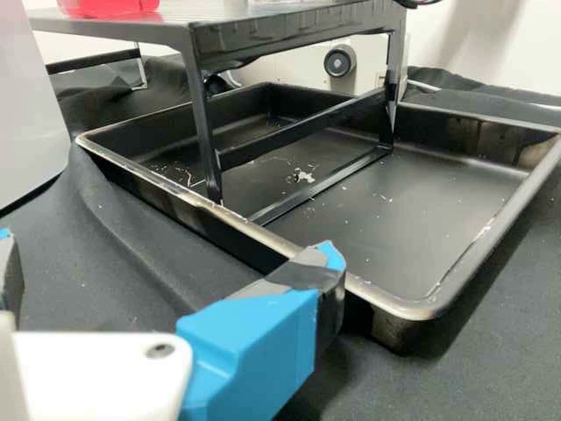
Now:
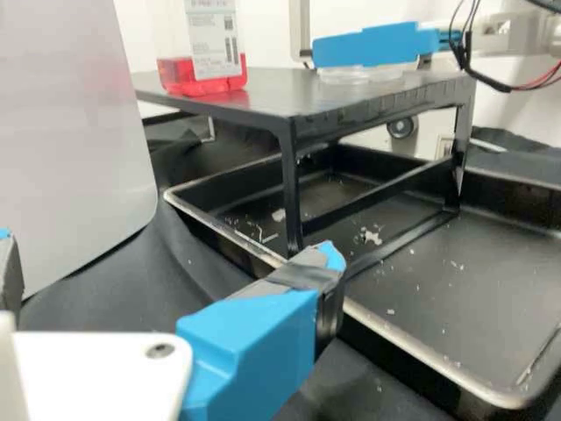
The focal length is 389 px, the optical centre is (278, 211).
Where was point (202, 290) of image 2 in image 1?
[114, 236]
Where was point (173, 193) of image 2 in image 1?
[87, 137]
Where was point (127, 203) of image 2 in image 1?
[31, 149]
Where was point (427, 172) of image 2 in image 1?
[358, 105]
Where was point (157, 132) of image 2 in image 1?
[79, 80]
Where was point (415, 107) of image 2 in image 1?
[341, 27]
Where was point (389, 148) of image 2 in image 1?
[328, 88]
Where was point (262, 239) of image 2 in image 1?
[191, 184]
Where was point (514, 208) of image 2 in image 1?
[445, 141]
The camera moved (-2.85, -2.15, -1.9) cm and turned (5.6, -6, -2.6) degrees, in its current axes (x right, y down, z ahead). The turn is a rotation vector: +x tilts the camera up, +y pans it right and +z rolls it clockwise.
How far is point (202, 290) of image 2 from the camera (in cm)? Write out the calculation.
In image 1: (114, 236)
Lens distortion: small
With the camera's turn undone = (114, 236) rotated by (-5.6, 6, 2.6) degrees = (157, 266)
Shift in x = 157 - 202 = -45 px
Pixels from centre = 157 - 278 = -121 px
Depth = (focal length * move right - pixels from centre * move ahead) / shift = (389 * (-2.85) - (-121) * (-1.9)) / (-45) = (-1108.65 - 229.9) / (-45) = -1338.55 / (-45) = 29.7 cm
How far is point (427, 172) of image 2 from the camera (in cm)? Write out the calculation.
In image 1: (358, 105)
Lens distortion: small
With the camera's turn undone = (358, 105) rotated by (-5.6, 6, 2.6) degrees = (403, 147)
Shift in y = 147 - 172 = -25 px
Pixels from centre = 147 - 211 = -64 px
Depth = (focal length * move down - pixels from centre * move ahead) / shift = (389 * (-2.15) - (-64) * (-1.9)) / (-25) = (-836.35 - 121.6) / (-25) = -957.95 / (-25) = 38.3 cm
